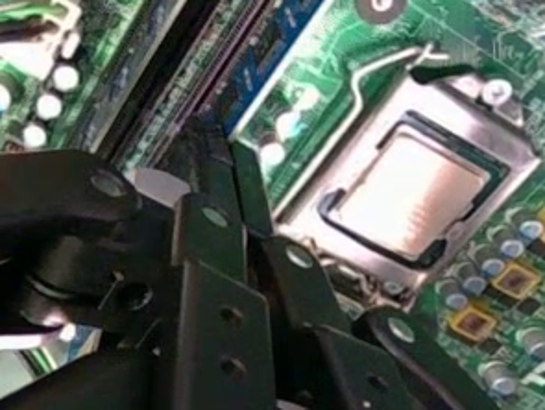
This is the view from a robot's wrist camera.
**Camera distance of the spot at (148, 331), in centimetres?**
The spot at (148, 331) sits about 10.2 centimetres away.

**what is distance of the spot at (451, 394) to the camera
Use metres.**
It's roughly 0.117 metres from the lens.

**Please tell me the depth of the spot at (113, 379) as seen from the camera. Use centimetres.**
Depth: 8.4 centimetres.

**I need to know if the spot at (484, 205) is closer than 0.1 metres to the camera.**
No.

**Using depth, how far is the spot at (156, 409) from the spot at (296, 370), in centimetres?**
Estimated: 3.1 centimetres.

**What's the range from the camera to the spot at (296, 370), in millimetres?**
Roughly 106 millimetres.

